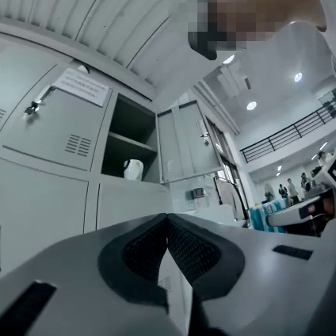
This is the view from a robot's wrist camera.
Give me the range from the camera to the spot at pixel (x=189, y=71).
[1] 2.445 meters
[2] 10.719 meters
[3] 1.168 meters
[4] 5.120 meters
[3] 1.168 meters
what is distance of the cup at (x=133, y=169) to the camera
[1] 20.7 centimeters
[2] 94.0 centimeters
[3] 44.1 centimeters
[3] 44.1 centimeters
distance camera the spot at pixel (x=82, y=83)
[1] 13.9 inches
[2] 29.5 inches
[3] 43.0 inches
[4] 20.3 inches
[1] 13.9 inches
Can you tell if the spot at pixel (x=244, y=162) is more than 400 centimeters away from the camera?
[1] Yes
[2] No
[1] Yes
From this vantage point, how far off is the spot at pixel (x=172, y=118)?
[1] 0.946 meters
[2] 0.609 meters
[2] 0.609 meters
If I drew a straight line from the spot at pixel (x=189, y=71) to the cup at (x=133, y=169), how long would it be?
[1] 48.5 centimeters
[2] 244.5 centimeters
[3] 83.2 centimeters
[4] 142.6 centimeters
[4] 142.6 centimeters
